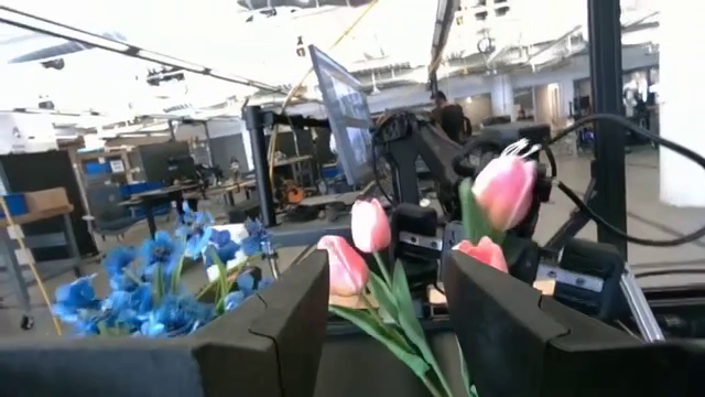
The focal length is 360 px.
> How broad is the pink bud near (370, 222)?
1.3 in
